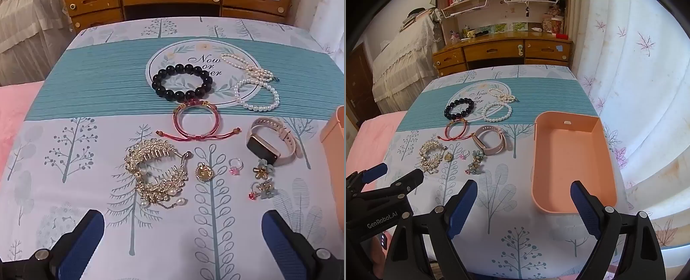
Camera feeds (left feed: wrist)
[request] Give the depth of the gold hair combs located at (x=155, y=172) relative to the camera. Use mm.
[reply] 232
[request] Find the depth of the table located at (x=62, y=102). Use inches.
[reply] 12.6
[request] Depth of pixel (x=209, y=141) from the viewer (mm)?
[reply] 249
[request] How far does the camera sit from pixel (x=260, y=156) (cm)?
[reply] 22.7
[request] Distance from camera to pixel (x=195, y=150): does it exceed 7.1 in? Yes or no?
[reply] Yes.
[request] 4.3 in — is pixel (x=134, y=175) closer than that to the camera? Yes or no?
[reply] No.
